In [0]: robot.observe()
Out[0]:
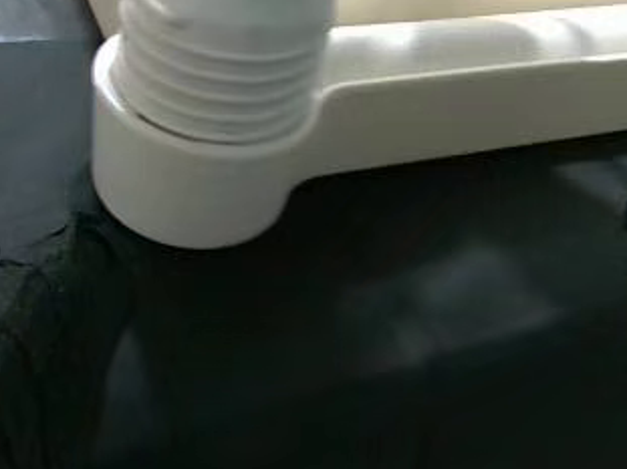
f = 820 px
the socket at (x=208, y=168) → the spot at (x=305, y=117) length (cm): 2.5
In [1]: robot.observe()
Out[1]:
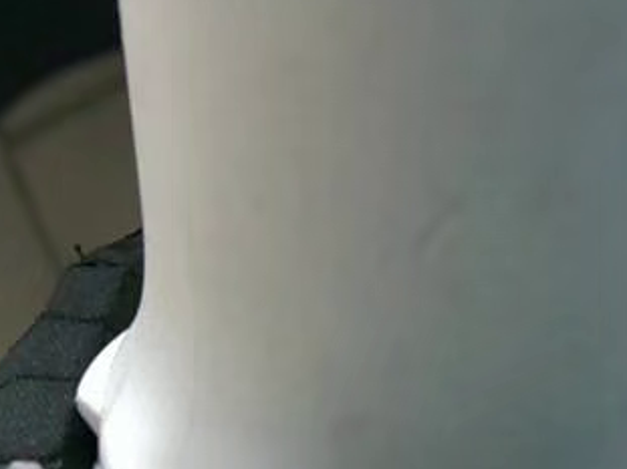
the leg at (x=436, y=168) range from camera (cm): 5.4
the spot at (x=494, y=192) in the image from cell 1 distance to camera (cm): 5.4
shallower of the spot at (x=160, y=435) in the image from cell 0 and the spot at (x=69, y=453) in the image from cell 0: spot at (x=69, y=453) in the image from cell 0
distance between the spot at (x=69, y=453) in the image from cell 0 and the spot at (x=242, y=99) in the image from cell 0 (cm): 10.0
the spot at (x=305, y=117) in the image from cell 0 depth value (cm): 18.3
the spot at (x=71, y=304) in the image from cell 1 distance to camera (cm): 7.7
